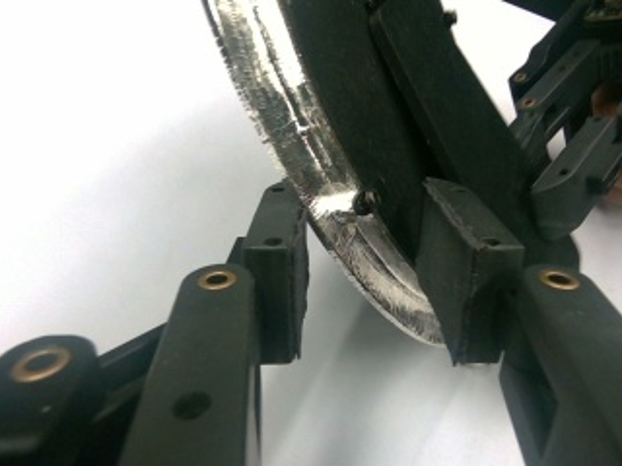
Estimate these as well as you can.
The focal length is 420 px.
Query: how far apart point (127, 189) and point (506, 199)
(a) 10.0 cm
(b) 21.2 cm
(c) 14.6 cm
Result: (c)
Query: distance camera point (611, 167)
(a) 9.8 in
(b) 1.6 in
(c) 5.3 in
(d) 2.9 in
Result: (c)
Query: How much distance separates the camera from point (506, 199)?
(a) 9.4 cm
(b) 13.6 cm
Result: (b)
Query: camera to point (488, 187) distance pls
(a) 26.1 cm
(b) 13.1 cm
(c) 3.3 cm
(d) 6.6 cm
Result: (b)
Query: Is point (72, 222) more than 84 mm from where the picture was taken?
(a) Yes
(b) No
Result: (a)
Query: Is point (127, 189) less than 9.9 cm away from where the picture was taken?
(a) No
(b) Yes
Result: (a)
